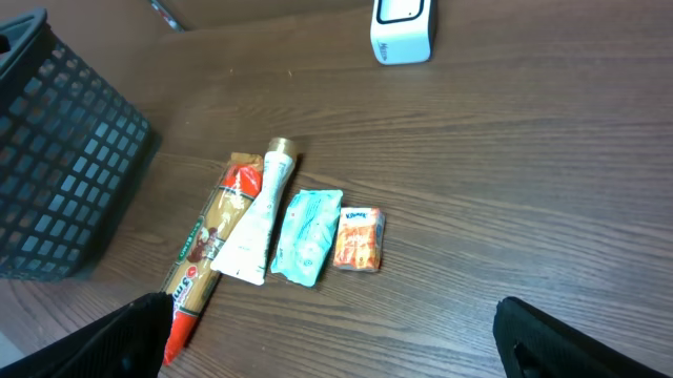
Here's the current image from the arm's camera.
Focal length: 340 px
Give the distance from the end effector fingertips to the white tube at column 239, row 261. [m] 0.399
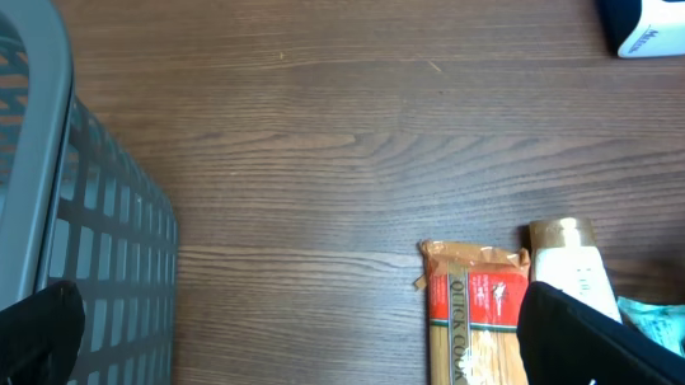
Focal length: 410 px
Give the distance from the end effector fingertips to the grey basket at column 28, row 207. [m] 0.112
